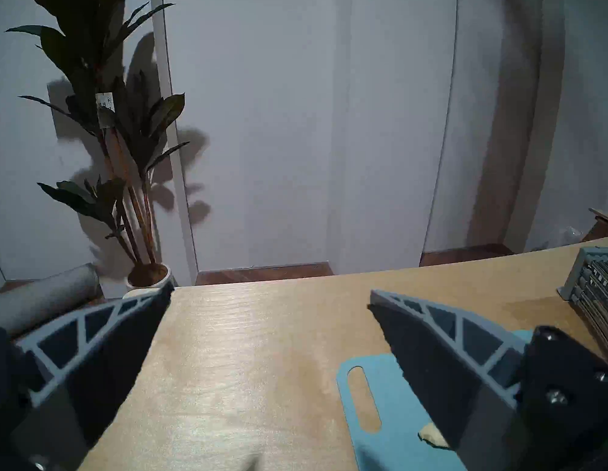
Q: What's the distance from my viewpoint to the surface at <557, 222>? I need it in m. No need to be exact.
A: I'd say 1.84m.
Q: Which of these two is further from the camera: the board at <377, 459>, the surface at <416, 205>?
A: That's the surface at <416, 205>.
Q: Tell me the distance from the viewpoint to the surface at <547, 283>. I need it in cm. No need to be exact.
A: Depth: 46cm.
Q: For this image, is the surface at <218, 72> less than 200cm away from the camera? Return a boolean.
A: true
